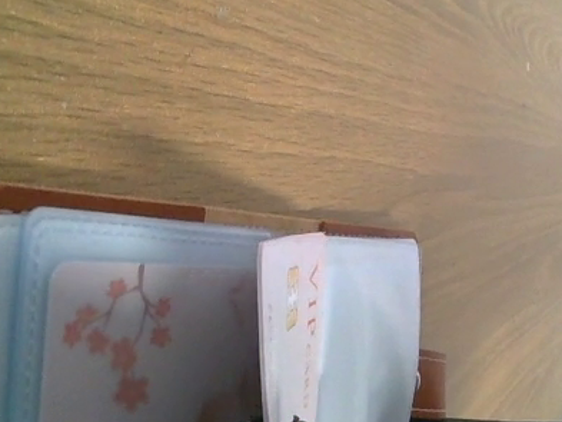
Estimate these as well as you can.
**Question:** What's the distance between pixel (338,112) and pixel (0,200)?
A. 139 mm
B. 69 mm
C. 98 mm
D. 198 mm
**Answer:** C

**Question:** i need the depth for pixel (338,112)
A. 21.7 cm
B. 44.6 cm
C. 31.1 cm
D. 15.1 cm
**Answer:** D

